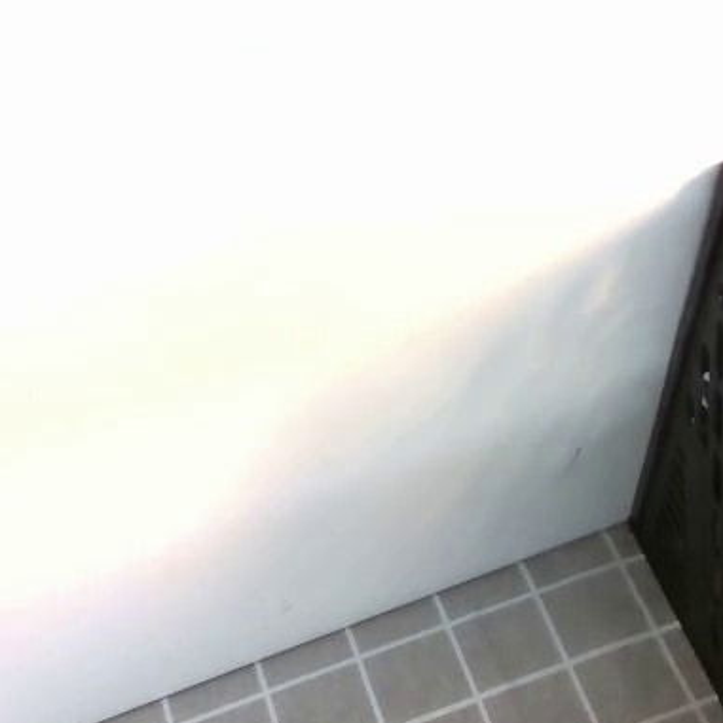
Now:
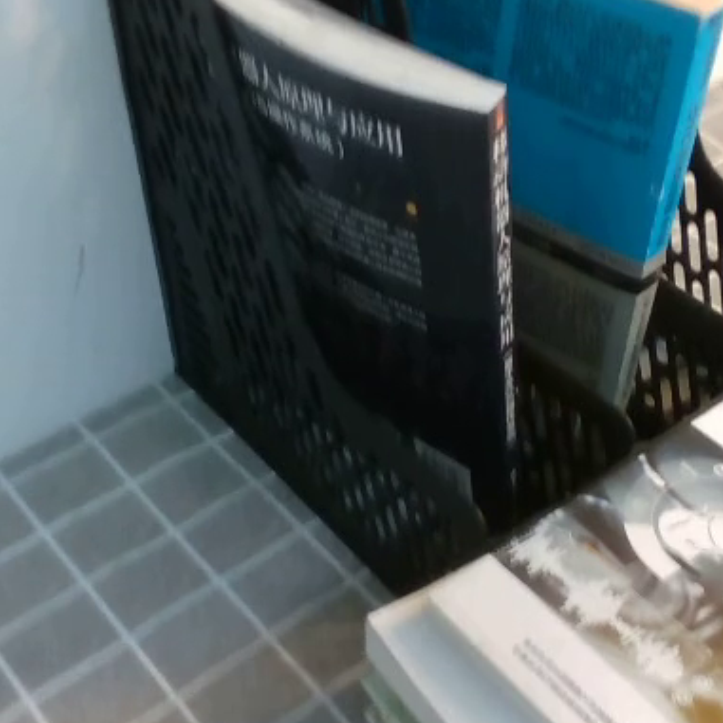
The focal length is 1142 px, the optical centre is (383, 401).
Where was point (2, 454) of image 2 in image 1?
[446, 585]
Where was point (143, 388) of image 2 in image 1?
[590, 533]
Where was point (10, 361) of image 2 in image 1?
[480, 531]
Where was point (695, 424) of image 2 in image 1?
out of view
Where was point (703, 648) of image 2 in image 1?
out of view
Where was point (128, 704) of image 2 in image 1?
out of view
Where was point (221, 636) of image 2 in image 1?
out of view
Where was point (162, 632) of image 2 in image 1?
out of view
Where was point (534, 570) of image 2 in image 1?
out of view
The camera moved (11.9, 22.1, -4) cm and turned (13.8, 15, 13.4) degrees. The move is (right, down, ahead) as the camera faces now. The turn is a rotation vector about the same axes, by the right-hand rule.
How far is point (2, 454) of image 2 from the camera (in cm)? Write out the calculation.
In image 1: (446, 585)
Lens distortion: small
Without the rotation = (446, 585) rotated by (-13.8, -15, -13.4) degrees = (218, 904)
Parallax in y = 904 - 454 = 450 px
Pixels from centre = 904 - 401 = 503 px
Depth = (focal length × move down - pixels from centre × move ahead) / parallax = (1142 × 22.1 - 503 × (-4)) / 450 = (25238.2 - (-2012)) / 450 = 27250.2 / 450 = 60.6 cm
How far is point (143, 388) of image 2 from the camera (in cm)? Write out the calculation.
In image 1: (590, 533)
Lens distortion: small
Without the rotation = (590, 533) rotated by (-13.8, -15, -13.4) degrees = (352, 800)
Parallax in y = 800 - 388 = 412 px
Pixels from centre = 800 - 401 = 399 px
Depth = (focal length × move down - pixels from centre × move ahead) / parallax = (1142 × 22.1 - 399 × (-4)) / 412 = (25238.2 - (-1596)) / 412 = 26834.2 / 412 = 65.1 cm
